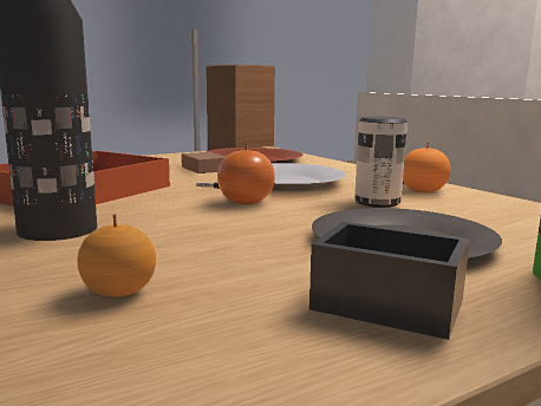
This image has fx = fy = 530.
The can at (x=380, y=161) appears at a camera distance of 72 cm.
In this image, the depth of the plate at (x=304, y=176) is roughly 95 cm.
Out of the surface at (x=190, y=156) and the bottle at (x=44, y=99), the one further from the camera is the surface at (x=190, y=156).
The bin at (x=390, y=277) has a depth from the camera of 37 cm.
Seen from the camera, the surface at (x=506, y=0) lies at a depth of 183 cm.
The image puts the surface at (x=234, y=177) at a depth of 71 cm.
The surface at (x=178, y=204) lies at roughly 74 cm from the camera.
